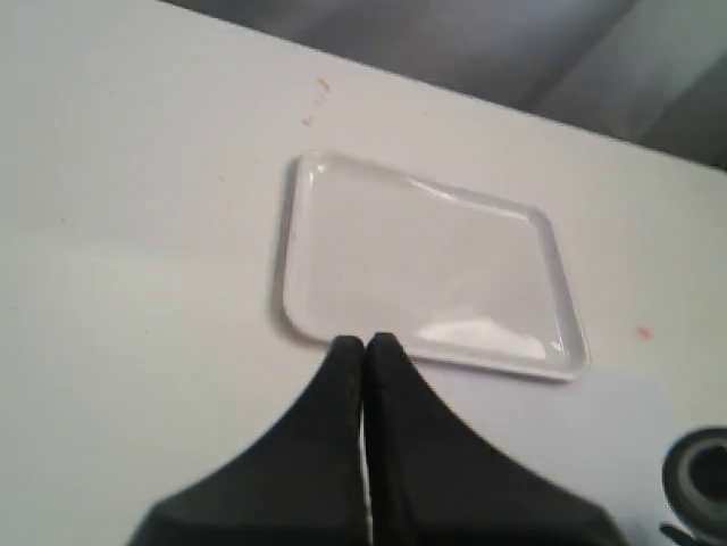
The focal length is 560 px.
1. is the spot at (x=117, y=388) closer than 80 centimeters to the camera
yes
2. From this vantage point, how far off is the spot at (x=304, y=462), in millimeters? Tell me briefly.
In camera coordinates, the spot at (x=304, y=462) has a depth of 69 millimeters.
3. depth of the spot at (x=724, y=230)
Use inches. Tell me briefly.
The distance from the camera to the spot at (x=724, y=230) is 27.2 inches.
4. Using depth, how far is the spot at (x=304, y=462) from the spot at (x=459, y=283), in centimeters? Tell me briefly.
The 3D distance between the spot at (x=304, y=462) and the spot at (x=459, y=283) comes to 43.0 centimeters.
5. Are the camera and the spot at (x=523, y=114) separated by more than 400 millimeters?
yes
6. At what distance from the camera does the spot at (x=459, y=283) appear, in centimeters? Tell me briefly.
Looking through the camera, the spot at (x=459, y=283) is about 48.8 centimeters away.
